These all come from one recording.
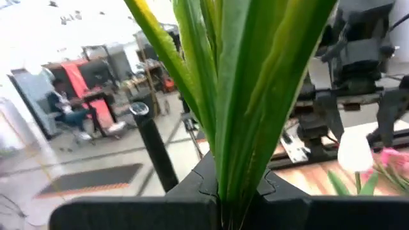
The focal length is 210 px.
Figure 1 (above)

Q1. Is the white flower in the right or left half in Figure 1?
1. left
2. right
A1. 2

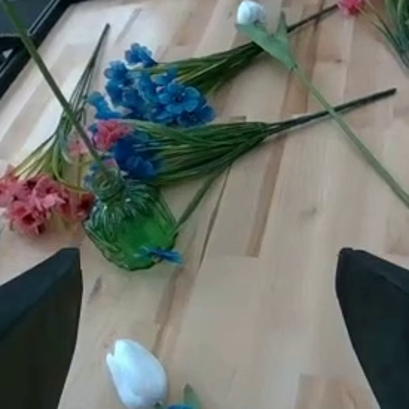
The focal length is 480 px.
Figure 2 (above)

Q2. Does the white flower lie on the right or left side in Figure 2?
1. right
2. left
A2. 2

